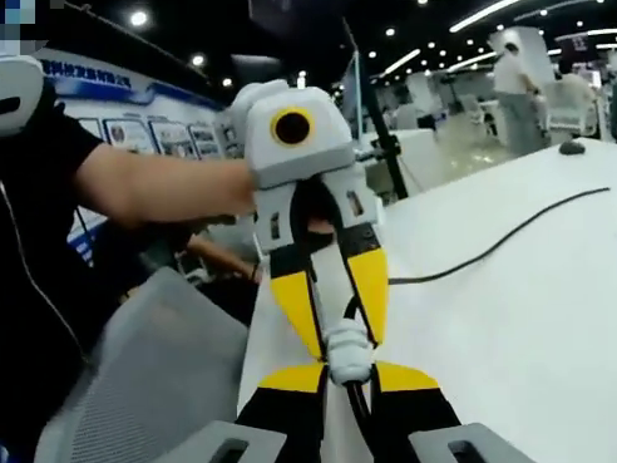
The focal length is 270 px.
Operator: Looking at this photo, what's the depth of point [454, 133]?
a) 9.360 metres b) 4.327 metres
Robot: b
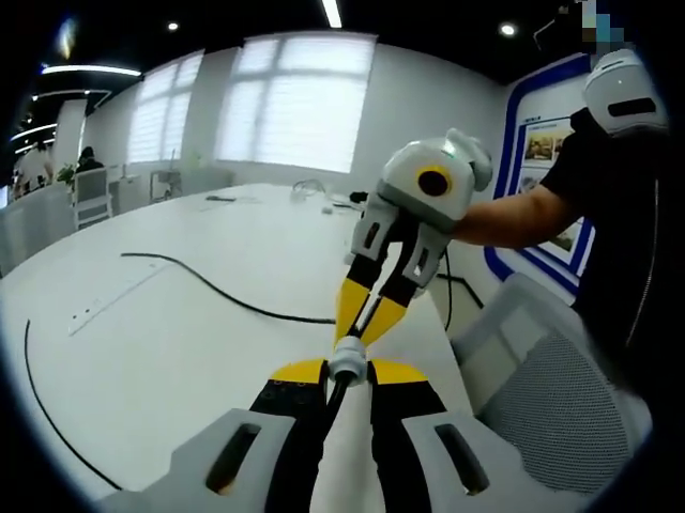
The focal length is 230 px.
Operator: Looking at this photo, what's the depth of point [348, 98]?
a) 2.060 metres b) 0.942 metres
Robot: a
